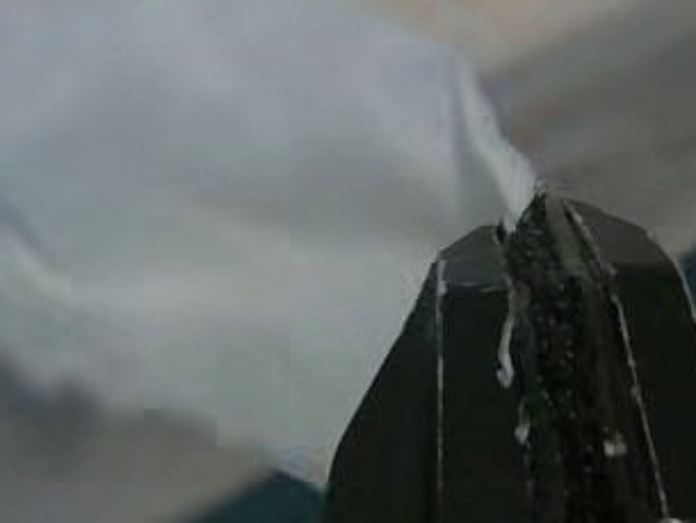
How far into the scene is the spot at pixel 660,282, counting from the camera?
[A] 354 mm [B] 213 mm [C] 77 mm [D] 128 mm
=> [C]
Depth-wise, which is further back, the spot at pixel 85,462 or the spot at pixel 681,309?
[A] the spot at pixel 85,462 [B] the spot at pixel 681,309
=> [A]
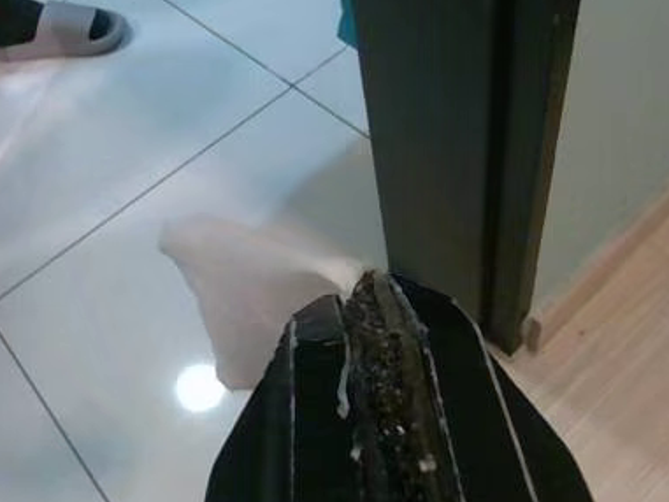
How far into the scene is the spot at pixel 330,71, counting from the camera?
[A] 226 mm [B] 498 mm [C] 1094 mm
=> [C]
Depth-wise, which is further back, the spot at pixel 115,448 or the spot at pixel 21,32?
[A] the spot at pixel 21,32 [B] the spot at pixel 115,448
=> [A]
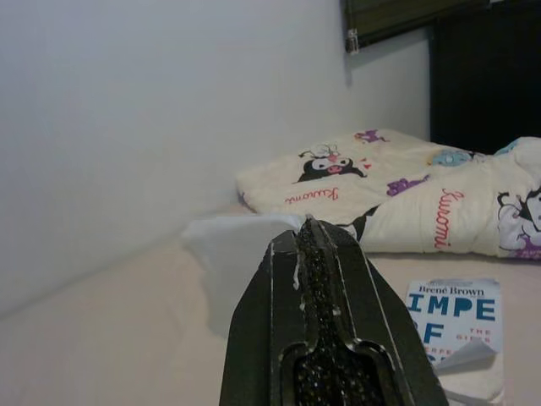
How far into the scene is the spot at pixel 179,345, counting from the camera?
[A] 207 mm [B] 360 mm [C] 626 mm
=> [C]
Depth-wise, which is further back, the spot at pixel 337,363 or the spot at pixel 510,264?
[A] the spot at pixel 510,264 [B] the spot at pixel 337,363
=> [A]
